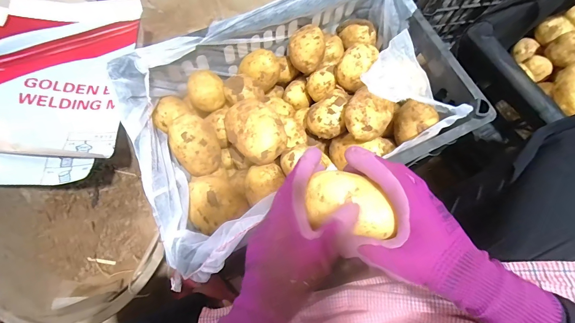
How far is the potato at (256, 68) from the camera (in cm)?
55.4
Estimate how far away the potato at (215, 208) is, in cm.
47.4
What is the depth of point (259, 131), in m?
0.444
